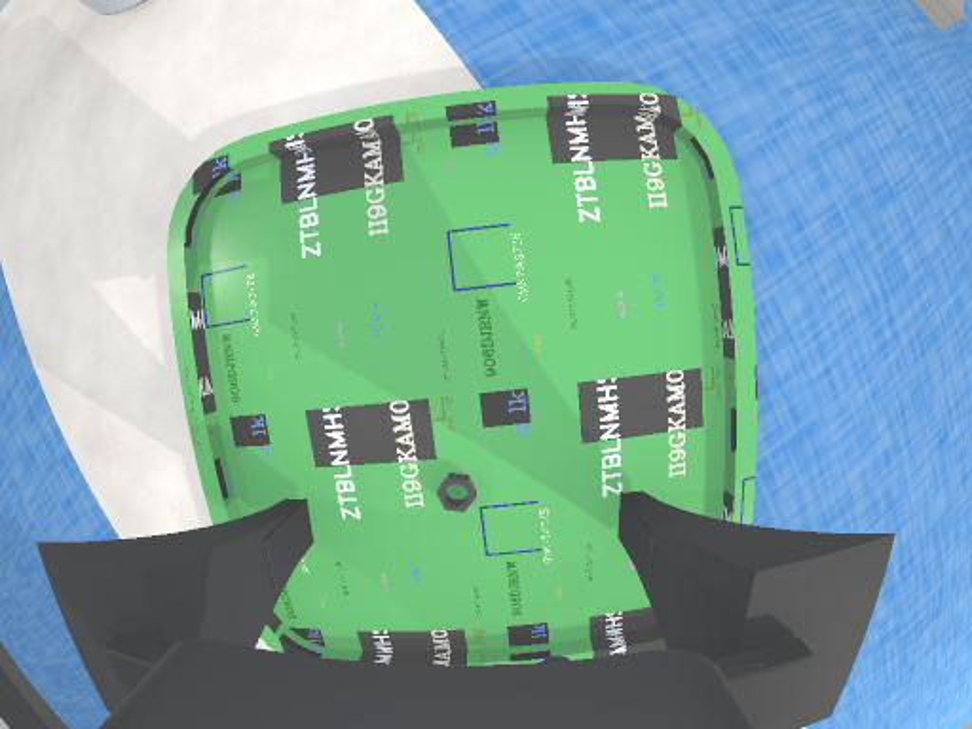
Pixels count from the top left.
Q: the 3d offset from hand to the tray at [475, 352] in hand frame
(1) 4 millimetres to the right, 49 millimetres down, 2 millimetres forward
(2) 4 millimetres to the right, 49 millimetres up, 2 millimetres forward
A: 2
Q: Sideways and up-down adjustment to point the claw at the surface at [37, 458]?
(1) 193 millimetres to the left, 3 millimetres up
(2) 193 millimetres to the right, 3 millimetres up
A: 1
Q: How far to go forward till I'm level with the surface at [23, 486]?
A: 10 millimetres.
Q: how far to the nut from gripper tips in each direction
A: 3 millimetres to the left, 7 millimetres up, 0 millimetres back.
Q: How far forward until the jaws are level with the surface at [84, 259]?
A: 6 millimetres.
